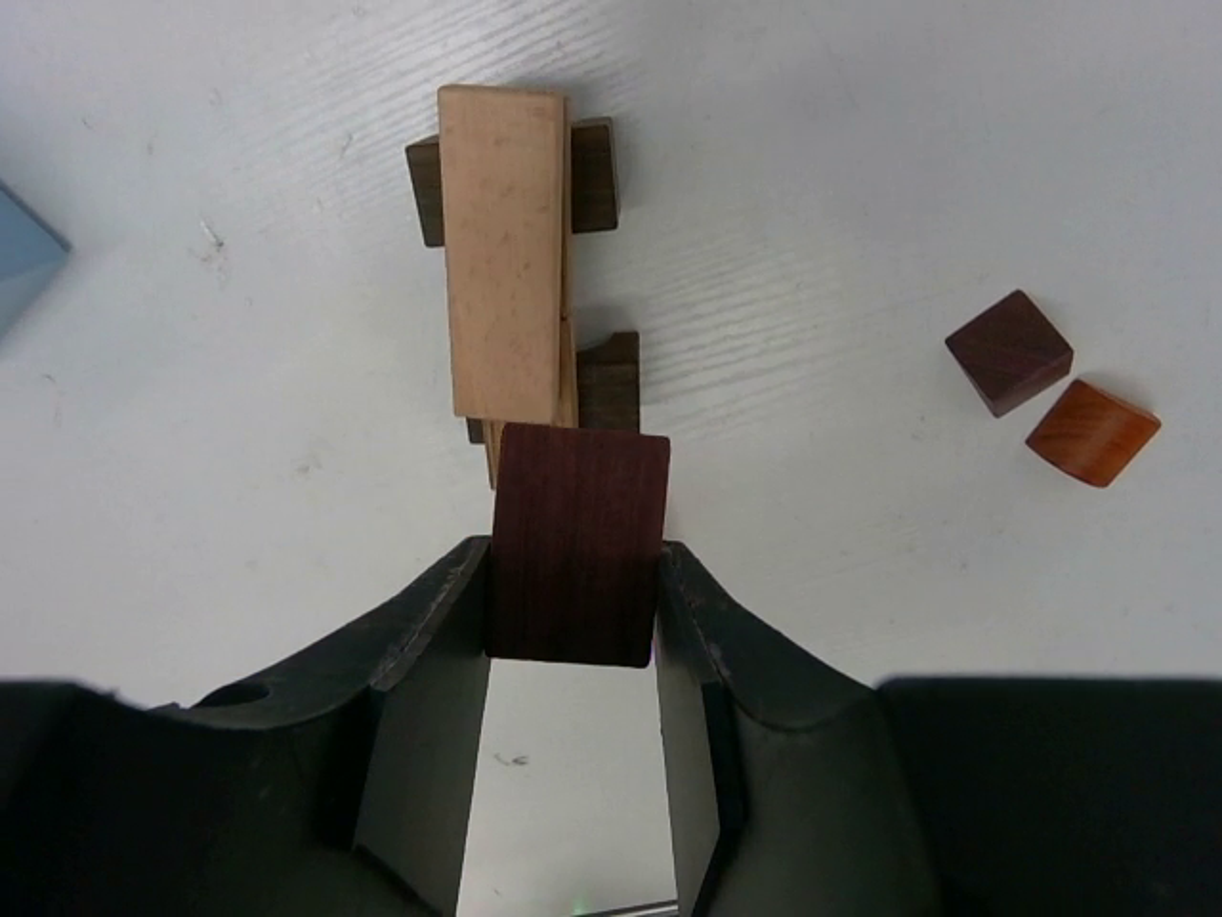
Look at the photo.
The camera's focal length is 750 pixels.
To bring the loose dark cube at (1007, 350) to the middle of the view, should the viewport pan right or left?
right
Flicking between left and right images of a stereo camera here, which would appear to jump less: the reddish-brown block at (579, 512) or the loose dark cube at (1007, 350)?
the loose dark cube
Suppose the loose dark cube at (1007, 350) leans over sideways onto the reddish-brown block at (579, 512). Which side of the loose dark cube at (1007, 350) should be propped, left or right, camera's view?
left
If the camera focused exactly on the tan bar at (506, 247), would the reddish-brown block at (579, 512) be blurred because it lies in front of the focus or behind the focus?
in front of the focus
